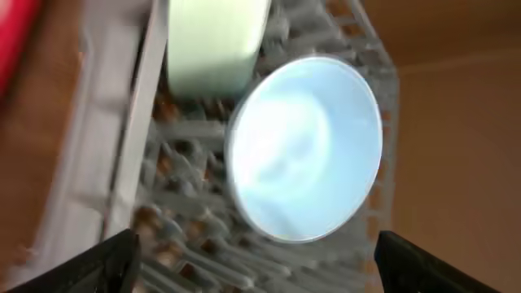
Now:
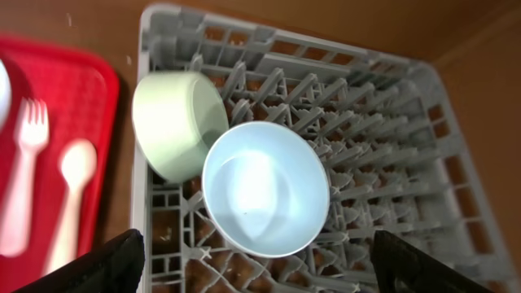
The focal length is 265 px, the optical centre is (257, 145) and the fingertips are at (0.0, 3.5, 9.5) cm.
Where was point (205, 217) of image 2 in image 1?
[178, 153]
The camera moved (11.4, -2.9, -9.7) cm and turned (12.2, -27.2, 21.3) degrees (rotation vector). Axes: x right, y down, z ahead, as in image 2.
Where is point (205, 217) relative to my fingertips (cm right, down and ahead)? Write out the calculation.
Match in image 1: (178, 153)
Lens distortion: small
With the camera's turn undone = (178, 153) rotated by (-12.2, 27.2, -21.3) degrees = (323, 215)
Disparity in x = 323 - 205 = 118 px
Pixels from centre = 323 - 257 = 66 px
Depth = (focal length * move right - pixels from centre * move ahead) / disparity = (265 * 11.4 - 66 * (-9.7)) / 118 = (3021 - (-640.2)) / 118 = 3661.2 / 118 = 31.0 cm
Right of the camera = (x - centre x) * depth / focal length = (205 - 257) * 31.0 / 265 = -6.1 cm
Down from the camera = (y - centre y) * depth / focal length = (217 - 145) * 31.0 / 265 = 8.4 cm
Offset = (right, down, depth) - fingertips = (-6.1, 8.4, 31.0) - (0.0, 3.5, 9.5) = (-6.1, 4.9, 21.5) cm
Is that point where the fingertips would close? no
